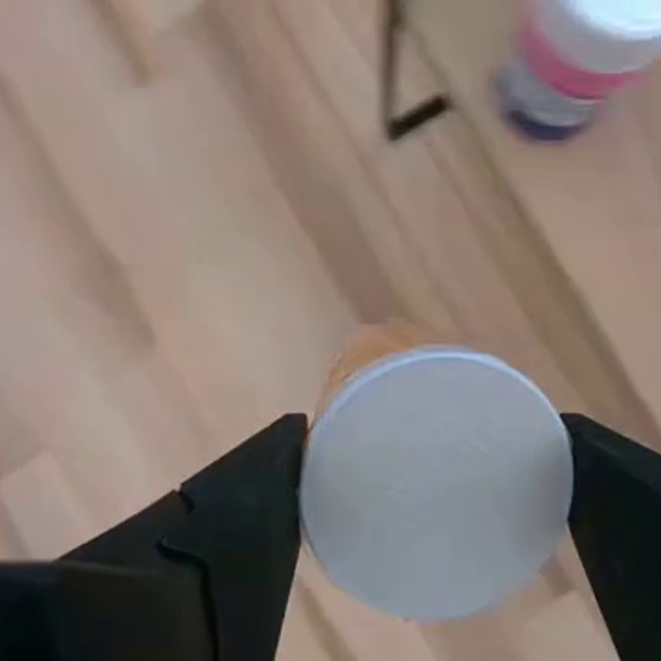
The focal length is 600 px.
(1) If this photo were flipped left-to-right, would the white cap at pixel <437, 474> be to the right or left of the pink-labelled bottle at pixel <593, 43>?
Solution: right
(2) Two claims: the white cap at pixel <437, 474> is to the left of the pink-labelled bottle at pixel <593, 43>, or the white cap at pixel <437, 474> is to the right of the pink-labelled bottle at pixel <593, 43>, from the camera's view. Which direction appears in the false claim: right or left?
Solution: right
(3) Which is nearer to bumping into the top border of the picture: the pink-labelled bottle at pixel <593, 43> or the white cap at pixel <437, 474>?
Solution: the pink-labelled bottle
